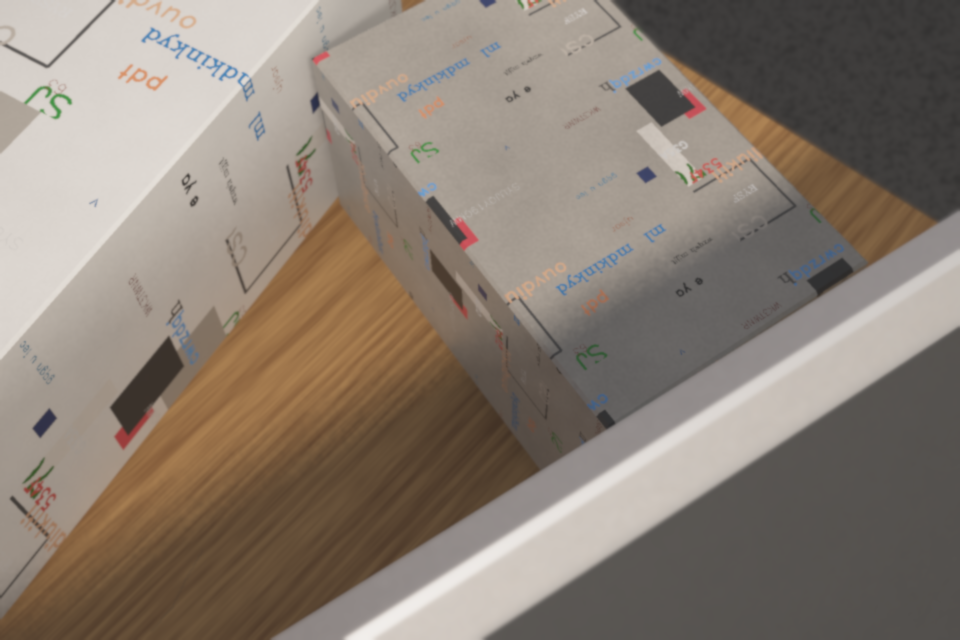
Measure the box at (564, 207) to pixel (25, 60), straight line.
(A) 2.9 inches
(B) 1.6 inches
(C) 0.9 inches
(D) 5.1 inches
(D)
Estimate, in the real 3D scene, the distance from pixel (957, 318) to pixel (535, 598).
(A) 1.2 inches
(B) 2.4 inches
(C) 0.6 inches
(B)
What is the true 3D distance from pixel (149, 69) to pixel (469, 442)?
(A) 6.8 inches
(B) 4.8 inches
(B)
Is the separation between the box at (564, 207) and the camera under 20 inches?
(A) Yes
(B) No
(A)
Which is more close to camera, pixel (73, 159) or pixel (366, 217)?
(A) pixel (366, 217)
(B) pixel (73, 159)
(B)
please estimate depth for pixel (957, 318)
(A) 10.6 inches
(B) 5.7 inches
(B)
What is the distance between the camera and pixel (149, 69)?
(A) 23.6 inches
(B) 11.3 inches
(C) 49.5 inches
(B)
